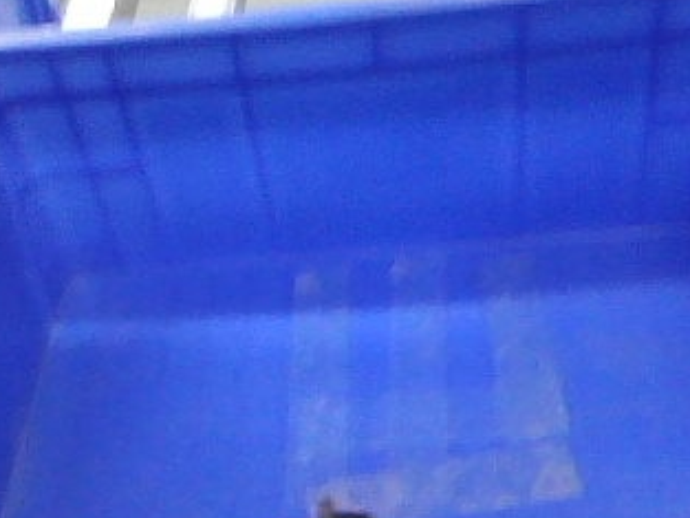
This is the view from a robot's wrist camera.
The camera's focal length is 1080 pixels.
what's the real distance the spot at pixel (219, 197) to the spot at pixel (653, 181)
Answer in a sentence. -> A straight line from the spot at pixel (219, 197) to the spot at pixel (653, 181) would be 23.3 cm long.
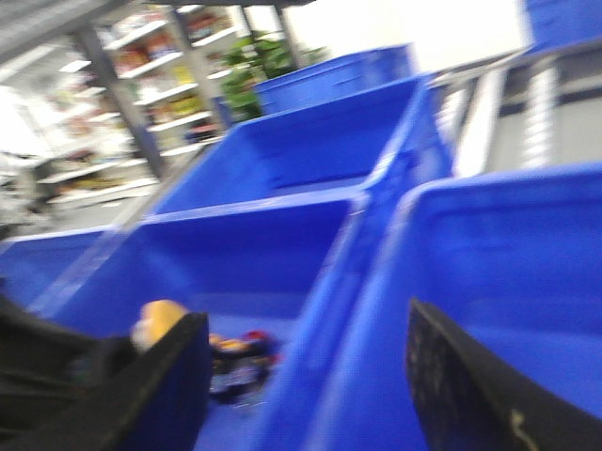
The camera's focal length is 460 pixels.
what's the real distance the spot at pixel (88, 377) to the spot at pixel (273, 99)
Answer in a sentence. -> A straight line from the spot at pixel (88, 377) to the spot at pixel (273, 99) would be 152.6 cm long.
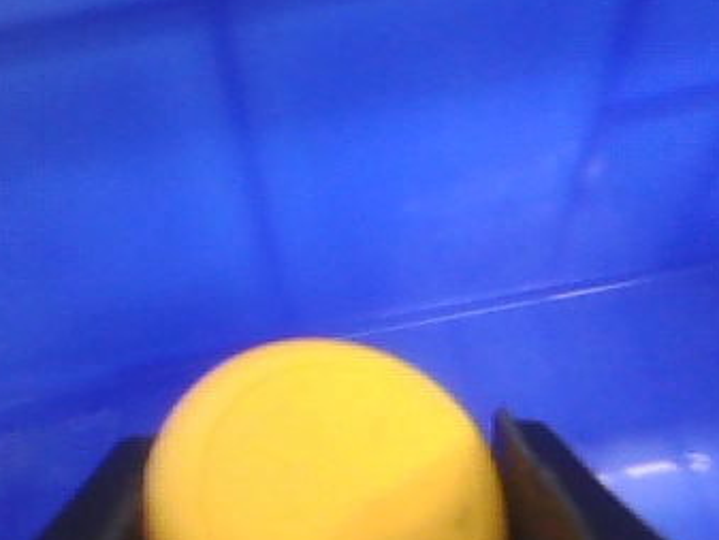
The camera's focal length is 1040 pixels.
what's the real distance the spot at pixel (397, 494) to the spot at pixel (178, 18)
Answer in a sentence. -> A straight line from the spot at pixel (397, 494) to the spot at pixel (178, 18) would be 8.1 cm long.
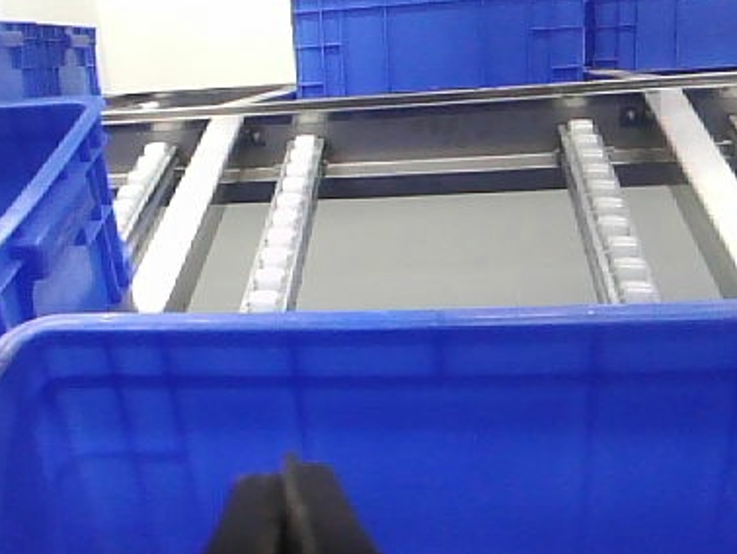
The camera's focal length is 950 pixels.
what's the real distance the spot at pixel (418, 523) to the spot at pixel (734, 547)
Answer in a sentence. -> A straight line from the spot at pixel (418, 523) to the spot at pixel (734, 547) would be 15.5 cm long.
